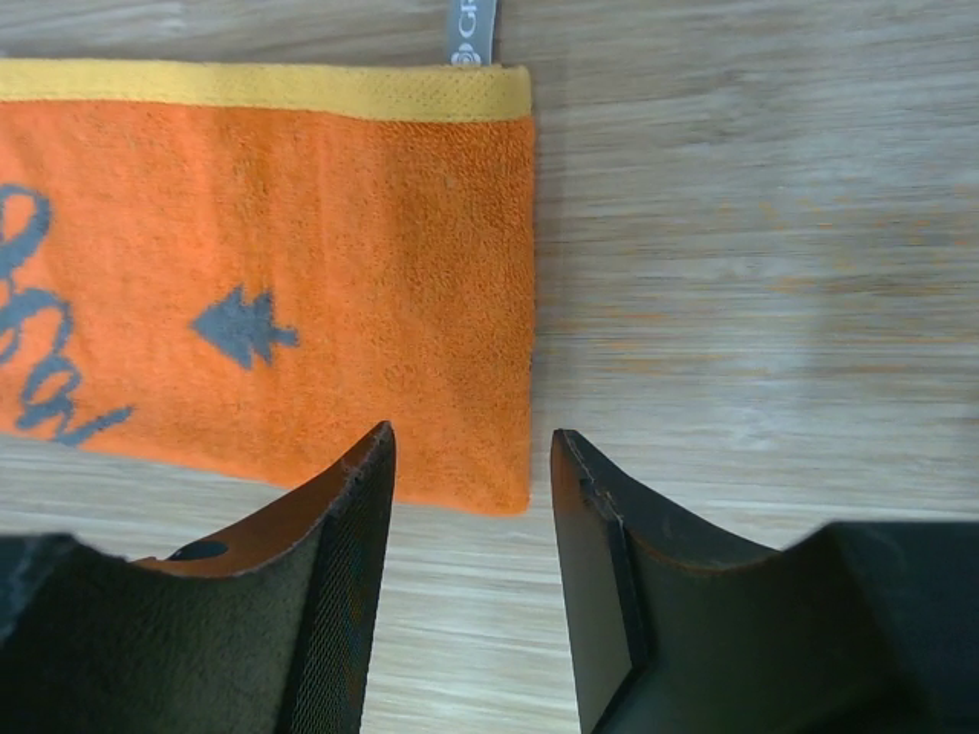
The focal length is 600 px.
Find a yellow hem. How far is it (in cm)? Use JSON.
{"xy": [426, 92], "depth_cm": 13.6}
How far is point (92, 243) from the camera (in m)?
0.183
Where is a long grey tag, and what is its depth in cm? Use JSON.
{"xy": [470, 46], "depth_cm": 14.5}
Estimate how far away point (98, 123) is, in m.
0.169
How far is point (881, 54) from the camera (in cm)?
13.2
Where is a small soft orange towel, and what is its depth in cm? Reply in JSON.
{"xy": [263, 260], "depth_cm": 17.0}
